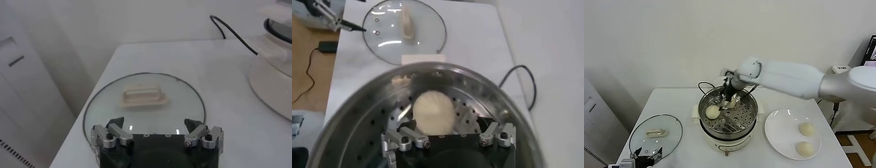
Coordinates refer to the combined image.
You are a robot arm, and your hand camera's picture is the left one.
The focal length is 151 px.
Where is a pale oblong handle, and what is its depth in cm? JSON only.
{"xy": [141, 96], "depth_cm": 32.7}
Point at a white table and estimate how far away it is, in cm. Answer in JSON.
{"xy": [219, 82], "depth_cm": 41.5}
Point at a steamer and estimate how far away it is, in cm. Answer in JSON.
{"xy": [273, 77], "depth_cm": 30.3}
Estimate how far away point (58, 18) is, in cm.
62.1
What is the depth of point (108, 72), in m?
0.497
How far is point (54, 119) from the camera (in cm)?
65.7
